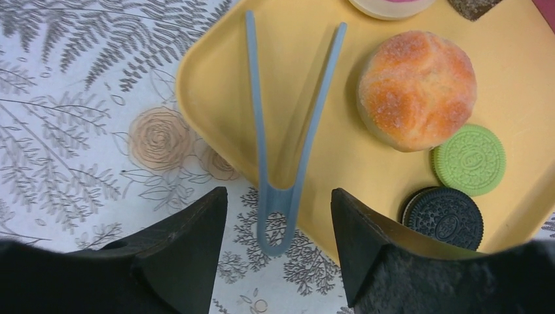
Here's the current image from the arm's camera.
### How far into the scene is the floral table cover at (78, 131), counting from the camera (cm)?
about 16.9 cm

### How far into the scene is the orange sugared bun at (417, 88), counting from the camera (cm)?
about 14.1 cm

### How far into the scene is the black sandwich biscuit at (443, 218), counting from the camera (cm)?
about 16.0 cm

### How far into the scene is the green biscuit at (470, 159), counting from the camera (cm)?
about 16.9 cm

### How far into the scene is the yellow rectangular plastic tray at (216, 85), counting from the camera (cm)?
about 17.2 cm

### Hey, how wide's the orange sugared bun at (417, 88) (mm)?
about 60 mm

